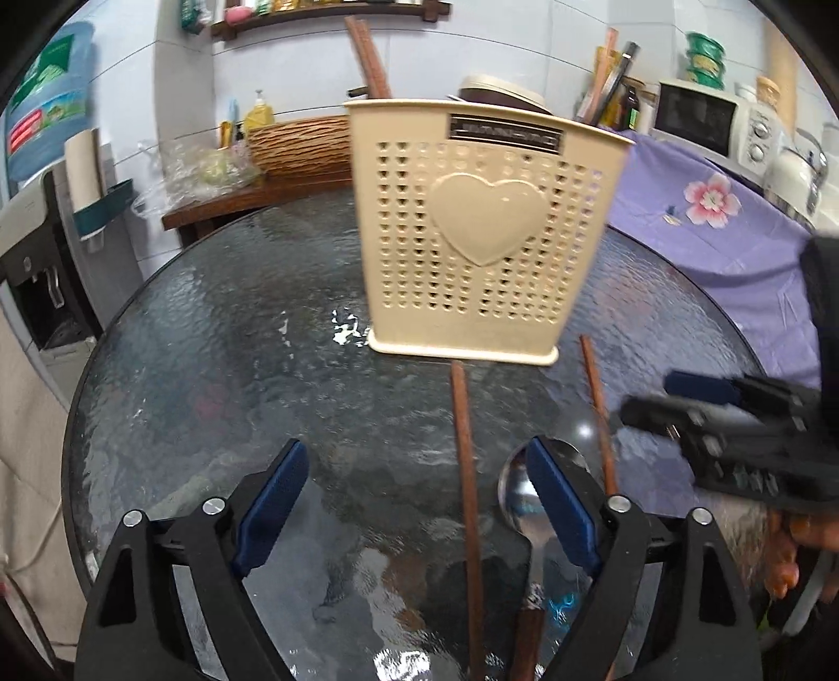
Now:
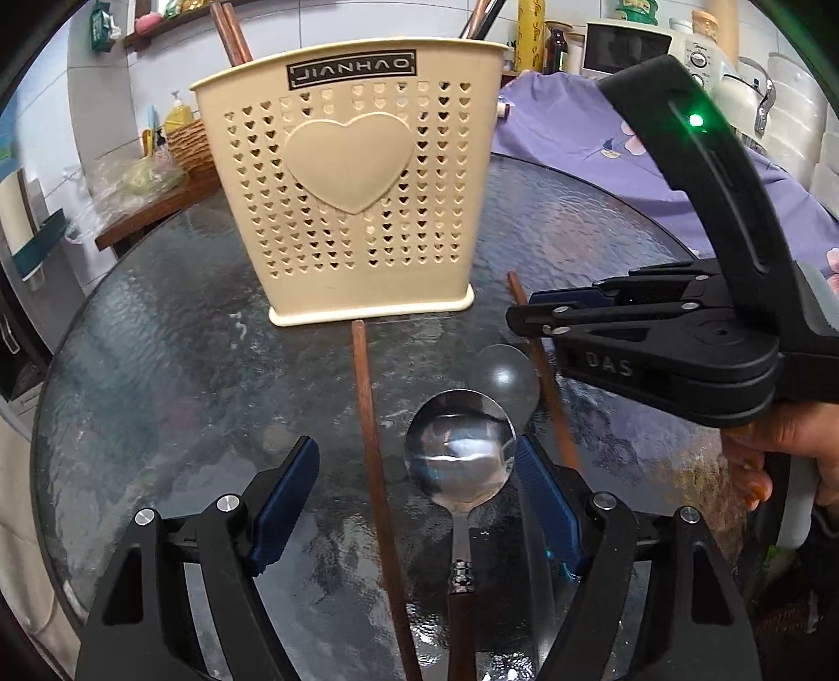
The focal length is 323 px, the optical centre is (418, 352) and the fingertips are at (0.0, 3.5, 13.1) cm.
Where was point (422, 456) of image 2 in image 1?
[517, 492]
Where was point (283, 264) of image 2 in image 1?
[399, 296]
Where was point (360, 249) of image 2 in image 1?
[475, 297]
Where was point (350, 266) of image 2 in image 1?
[461, 311]
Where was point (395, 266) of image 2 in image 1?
[501, 318]
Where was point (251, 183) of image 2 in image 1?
[390, 215]
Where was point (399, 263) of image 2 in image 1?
[505, 316]
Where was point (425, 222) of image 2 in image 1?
[536, 284]
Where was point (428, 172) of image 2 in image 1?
[550, 242]
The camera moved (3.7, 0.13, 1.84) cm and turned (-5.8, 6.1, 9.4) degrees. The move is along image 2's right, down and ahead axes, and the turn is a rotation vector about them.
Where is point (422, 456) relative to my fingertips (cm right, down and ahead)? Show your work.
Match in image 1: (517, 492)
Lens distortion: too large to triangulate
Depth by eye ≈ 11.9 cm
Right of the camera ≈ 0.2 cm
Down from the camera ≈ 4.0 cm
From the fingertips = (right, down, depth) - fingertips = (0.2, 4.0, 11.9) - (0.0, 3.5, 13.1) = (0.2, 0.5, -1.2) cm
Between the fingers? yes
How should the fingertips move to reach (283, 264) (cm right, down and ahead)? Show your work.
Match in image 1: (399, 296)
Lens distortion: too large to triangulate
Depth by eye ≈ 16.3 cm
Right of the camera ≈ -7.5 cm
Down from the camera ≈ -4.9 cm
From the fingertips = (right, down, depth) - fingertips = (-7.5, -4.9, 16.3) - (0.0, 3.5, 13.1) = (-7.5, -8.4, 3.2) cm
Between the fingers? no
